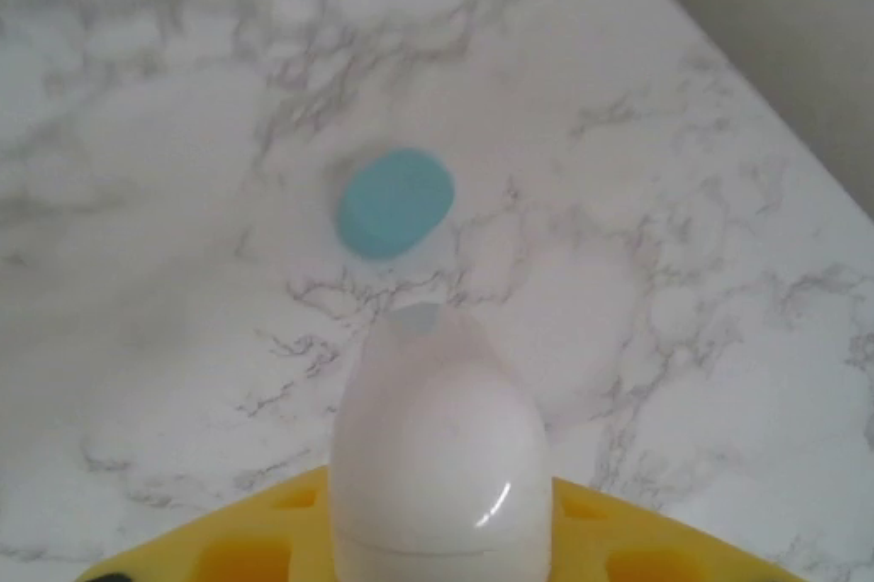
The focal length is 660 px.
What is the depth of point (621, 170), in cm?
40.8
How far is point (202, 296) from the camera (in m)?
0.270
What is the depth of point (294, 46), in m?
0.343
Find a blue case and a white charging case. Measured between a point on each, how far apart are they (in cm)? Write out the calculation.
Blue case: pixel (396, 204), depth ≈ 29.8 cm
White charging case: pixel (443, 477), depth ≈ 5.7 cm
Offset in the image plane ≈ 6.3 cm
Depth offset = 29.8 − 5.7 = 24.1 cm
Total distance = √(offset in the image plane² + depth offset²) = √(6.3² + 24.1²) = 24.9 cm
